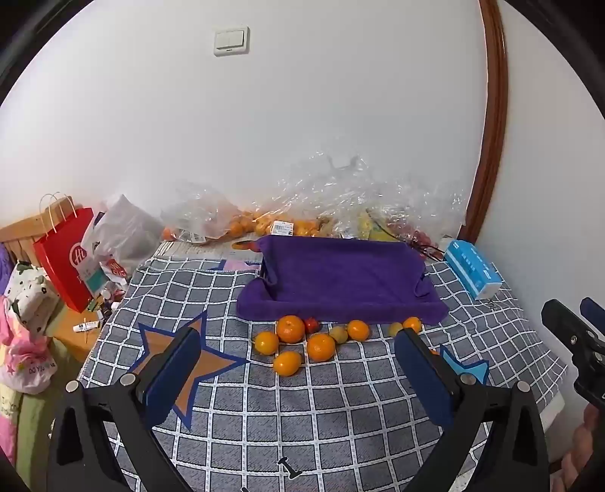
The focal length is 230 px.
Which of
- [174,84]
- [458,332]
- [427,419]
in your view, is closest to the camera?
[427,419]

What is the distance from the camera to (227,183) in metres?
0.588

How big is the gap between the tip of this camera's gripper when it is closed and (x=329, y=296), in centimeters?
29.1

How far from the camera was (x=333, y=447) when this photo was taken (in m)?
0.204

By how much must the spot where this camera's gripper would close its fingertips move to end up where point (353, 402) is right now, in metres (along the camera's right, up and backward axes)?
(0.069, -0.141, -0.119)

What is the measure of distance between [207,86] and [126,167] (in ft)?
1.127

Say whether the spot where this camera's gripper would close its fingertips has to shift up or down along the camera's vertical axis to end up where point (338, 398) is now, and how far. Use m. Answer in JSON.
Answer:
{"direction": "down", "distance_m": 0.136}

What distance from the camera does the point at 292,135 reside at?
1.725ft

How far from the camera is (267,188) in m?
0.556

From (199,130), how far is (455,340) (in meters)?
0.736

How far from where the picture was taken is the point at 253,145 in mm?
535

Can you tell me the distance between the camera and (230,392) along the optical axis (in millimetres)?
253

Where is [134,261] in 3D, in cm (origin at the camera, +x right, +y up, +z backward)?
(-45.8, 0.5, -53.2)

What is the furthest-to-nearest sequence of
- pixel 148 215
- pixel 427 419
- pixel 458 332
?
pixel 148 215
pixel 458 332
pixel 427 419

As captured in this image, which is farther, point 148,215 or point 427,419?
point 148,215

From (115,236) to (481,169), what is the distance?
3.659 ft

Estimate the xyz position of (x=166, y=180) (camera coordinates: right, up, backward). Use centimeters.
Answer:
(-38.1, 23.7, -56.2)

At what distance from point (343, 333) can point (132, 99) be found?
775 mm

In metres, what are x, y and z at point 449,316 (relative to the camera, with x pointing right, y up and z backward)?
(0.293, -0.104, -0.375)

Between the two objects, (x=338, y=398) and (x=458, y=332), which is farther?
(x=458, y=332)

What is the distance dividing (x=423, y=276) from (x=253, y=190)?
18.68 inches

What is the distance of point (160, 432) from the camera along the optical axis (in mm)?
189

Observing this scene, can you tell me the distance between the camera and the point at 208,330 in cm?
32.9

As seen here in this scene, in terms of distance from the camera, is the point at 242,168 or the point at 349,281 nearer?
the point at 349,281

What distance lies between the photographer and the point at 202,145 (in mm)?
521

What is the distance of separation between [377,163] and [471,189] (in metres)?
0.380

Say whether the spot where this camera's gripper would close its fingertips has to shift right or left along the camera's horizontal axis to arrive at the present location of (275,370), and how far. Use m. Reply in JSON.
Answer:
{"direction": "left", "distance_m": 0.030}
